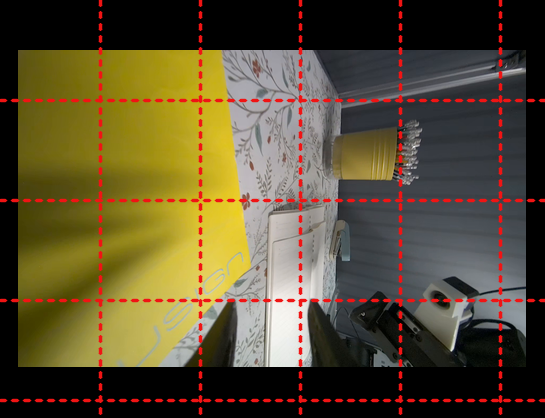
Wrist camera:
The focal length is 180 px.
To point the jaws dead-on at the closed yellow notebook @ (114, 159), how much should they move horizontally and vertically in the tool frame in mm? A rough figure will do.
left by 71 millimeters, then up by 70 millimeters
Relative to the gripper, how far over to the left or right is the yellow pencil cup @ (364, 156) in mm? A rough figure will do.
right by 214 millimeters
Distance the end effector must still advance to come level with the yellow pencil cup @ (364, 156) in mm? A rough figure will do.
355 millimeters
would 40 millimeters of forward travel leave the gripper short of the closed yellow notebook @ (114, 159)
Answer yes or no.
no
